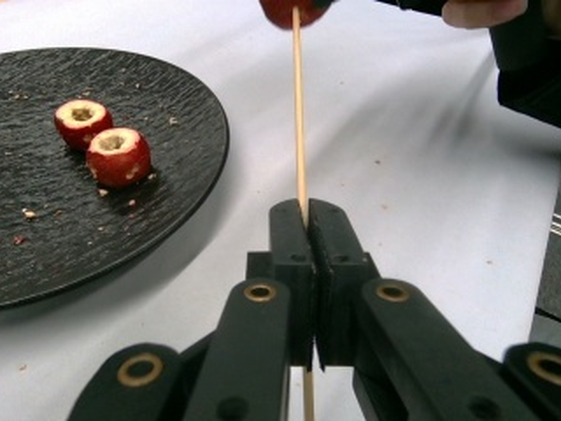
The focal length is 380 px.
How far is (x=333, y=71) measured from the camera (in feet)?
1.043

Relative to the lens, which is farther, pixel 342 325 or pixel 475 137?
pixel 475 137

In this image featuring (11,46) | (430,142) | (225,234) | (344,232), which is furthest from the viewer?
(11,46)

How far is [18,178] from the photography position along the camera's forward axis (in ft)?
0.628

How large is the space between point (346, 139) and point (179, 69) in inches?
4.78

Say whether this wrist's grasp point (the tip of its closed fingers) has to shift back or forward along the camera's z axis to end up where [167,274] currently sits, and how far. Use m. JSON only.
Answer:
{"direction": "forward", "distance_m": 0.059}

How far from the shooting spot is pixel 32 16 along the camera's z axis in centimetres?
34.6

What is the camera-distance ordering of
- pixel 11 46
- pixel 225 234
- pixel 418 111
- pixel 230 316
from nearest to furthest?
pixel 230 316
pixel 225 234
pixel 418 111
pixel 11 46

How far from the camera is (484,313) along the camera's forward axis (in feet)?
0.565

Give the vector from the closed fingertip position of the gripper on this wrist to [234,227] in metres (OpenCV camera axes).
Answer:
(-0.029, 0.001, 0.081)

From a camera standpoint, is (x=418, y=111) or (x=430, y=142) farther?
(x=418, y=111)

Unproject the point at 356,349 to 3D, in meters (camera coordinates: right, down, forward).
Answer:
(0.015, 0.027, 0.075)

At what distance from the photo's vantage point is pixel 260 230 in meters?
0.195

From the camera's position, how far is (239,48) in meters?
0.336

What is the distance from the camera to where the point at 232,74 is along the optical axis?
0.303 m

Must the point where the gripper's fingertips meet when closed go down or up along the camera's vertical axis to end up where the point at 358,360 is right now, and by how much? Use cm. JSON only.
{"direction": "down", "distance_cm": 2.2}

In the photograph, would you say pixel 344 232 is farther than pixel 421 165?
No

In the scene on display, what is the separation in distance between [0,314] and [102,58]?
0.611 ft

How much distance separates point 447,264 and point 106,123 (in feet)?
0.643

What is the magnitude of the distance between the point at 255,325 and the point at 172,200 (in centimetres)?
12.7

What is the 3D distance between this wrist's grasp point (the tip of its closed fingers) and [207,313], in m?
0.070

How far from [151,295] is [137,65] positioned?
0.172m

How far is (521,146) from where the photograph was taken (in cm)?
26.3

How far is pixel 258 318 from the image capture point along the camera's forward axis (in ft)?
0.209

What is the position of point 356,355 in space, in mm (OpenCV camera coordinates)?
(15, 29, 75)

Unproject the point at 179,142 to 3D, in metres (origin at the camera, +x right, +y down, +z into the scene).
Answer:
(-0.057, -0.038, 0.213)

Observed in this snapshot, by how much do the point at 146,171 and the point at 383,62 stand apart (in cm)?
23.9
